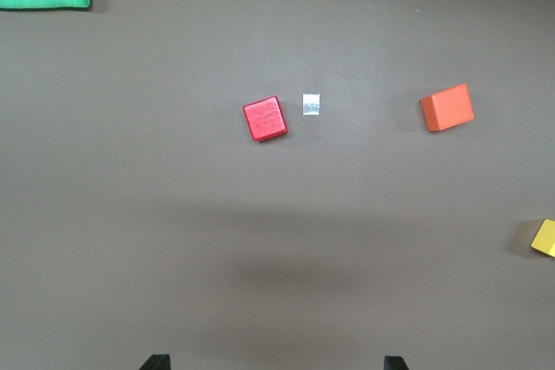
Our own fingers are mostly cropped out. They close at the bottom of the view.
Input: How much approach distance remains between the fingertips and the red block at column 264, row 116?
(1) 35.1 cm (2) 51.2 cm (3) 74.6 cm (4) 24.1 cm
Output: 1
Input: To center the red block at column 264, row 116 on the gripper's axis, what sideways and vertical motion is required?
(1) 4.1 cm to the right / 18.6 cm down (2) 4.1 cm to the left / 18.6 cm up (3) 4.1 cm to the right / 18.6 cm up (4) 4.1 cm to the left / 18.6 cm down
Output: 2
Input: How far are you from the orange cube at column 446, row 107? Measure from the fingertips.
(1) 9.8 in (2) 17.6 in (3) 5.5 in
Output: 2
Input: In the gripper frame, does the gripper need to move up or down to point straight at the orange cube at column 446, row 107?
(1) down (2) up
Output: 2
